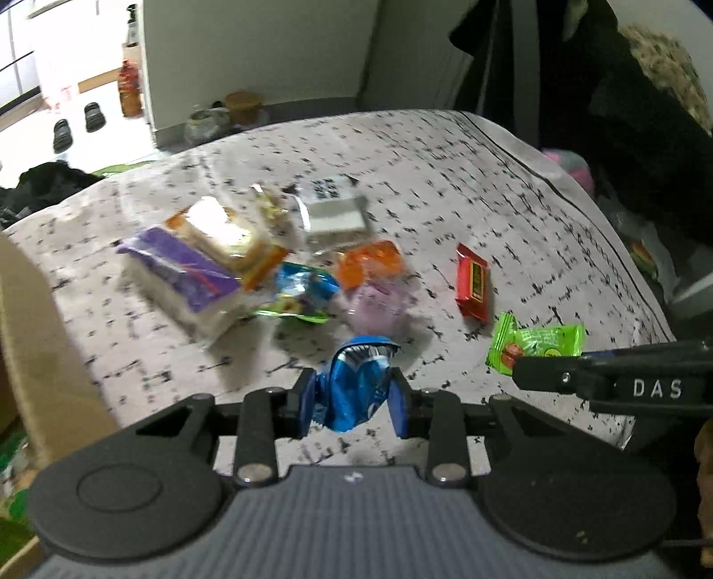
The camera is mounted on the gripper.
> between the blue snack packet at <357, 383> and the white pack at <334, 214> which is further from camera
The white pack.
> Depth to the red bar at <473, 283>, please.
24.5 cm.
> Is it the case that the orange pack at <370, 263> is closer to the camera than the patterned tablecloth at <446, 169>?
Yes.
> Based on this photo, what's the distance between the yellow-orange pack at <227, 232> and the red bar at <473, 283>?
19.2 cm.
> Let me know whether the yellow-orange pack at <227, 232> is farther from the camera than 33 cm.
No.
